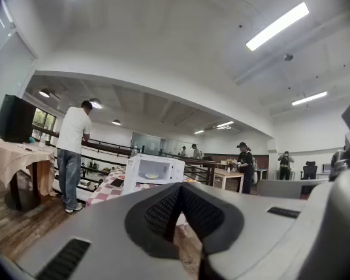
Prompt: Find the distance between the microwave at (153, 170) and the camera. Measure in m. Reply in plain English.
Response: Its depth is about 1.05 m.

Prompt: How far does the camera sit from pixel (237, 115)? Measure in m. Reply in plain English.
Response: Maybe 2.30 m.

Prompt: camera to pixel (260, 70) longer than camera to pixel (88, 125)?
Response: Yes.

